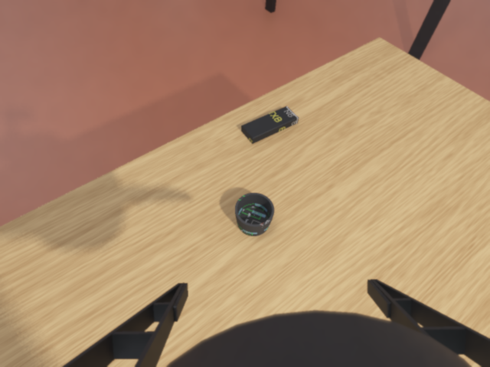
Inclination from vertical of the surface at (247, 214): 89 deg
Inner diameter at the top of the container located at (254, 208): 4 cm
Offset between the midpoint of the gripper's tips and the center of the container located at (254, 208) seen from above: 13 cm
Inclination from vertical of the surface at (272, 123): 90 deg
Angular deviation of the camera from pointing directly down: 35 deg
